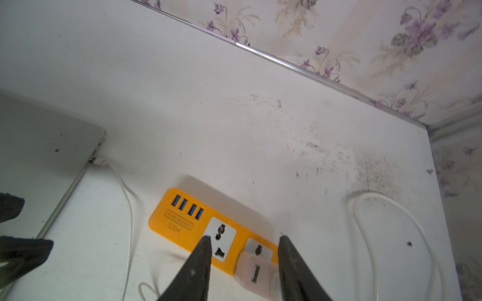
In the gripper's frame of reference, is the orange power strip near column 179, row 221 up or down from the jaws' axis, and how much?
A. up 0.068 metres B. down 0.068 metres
B. down 0.068 metres
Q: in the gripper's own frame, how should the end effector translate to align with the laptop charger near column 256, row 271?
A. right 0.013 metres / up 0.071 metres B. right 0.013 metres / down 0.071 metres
B. right 0.013 metres / down 0.071 metres
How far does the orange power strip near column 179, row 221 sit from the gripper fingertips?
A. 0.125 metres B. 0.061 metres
A. 0.125 metres
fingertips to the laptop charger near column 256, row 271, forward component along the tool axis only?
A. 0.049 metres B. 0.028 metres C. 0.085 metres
B. 0.028 metres
